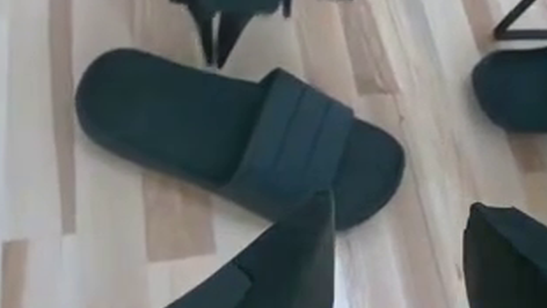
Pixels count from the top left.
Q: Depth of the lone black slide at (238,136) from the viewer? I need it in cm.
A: 42.3 cm.
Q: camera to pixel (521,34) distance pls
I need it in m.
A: Somewhere near 0.540 m.
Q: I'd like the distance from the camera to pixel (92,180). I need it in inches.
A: Looks like 16.5 in.
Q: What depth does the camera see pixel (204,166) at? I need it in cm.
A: Roughly 41.5 cm.
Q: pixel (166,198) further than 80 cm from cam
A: no
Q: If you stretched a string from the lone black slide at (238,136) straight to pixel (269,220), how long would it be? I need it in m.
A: About 0.066 m apart.
